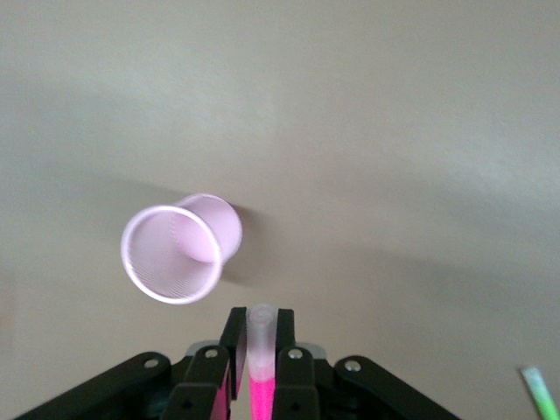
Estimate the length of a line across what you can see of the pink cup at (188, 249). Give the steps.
Actual size ≈ 12.2 cm
Endpoints: (125, 268), (242, 234)
Size in the image = √((242 − 125)² + (268 − 234)²) = 122 px
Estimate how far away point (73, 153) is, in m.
0.385
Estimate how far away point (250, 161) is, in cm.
36.3
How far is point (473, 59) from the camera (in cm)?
31.9
